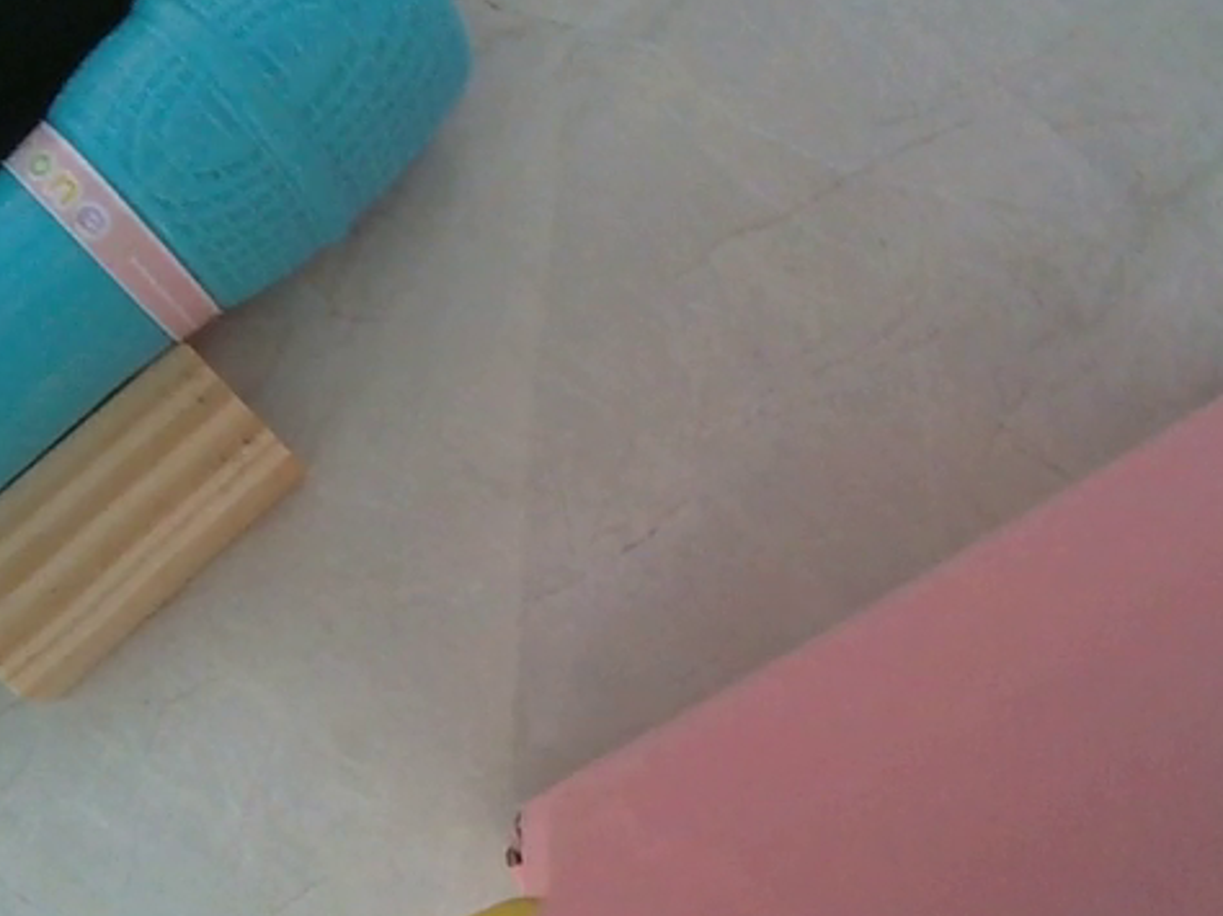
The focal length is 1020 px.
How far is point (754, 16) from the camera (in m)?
0.208
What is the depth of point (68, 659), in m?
0.167
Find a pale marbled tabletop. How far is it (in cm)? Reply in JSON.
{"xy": [832, 264], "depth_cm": 20.6}
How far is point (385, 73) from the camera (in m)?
0.156
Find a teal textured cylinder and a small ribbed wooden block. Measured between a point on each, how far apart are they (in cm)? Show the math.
Teal textured cylinder: pixel (138, 241), depth ≈ 14.9 cm
Small ribbed wooden block: pixel (96, 561), depth ≈ 16.7 cm
Gap in the image plane ≈ 4.9 cm
Depth gap = 16.7 − 14.9 = 1.8 cm
Total distance = √(gap in the image plane² + depth gap²) = √(4.9² + 1.8²) = 5.2 cm
